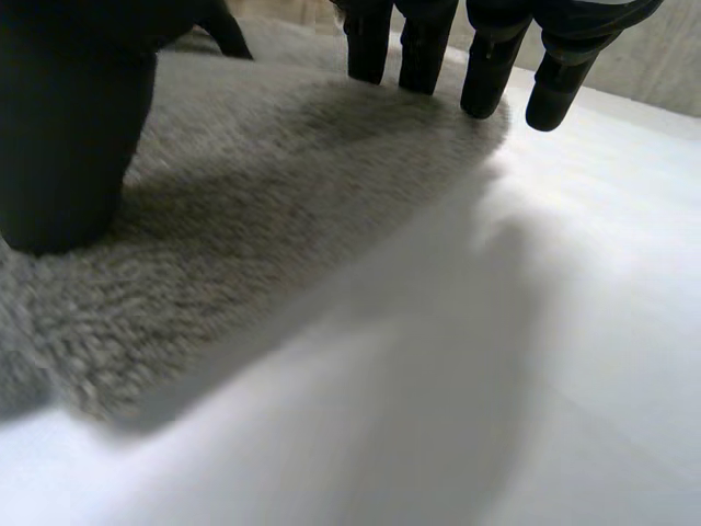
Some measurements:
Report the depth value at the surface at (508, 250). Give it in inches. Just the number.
6.9
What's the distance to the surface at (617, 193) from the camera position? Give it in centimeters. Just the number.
24.4
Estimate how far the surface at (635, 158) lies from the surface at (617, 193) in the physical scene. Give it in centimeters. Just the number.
8.8
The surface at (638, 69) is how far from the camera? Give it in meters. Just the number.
0.523
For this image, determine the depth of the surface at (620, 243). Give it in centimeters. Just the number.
19.4
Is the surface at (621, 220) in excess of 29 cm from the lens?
No
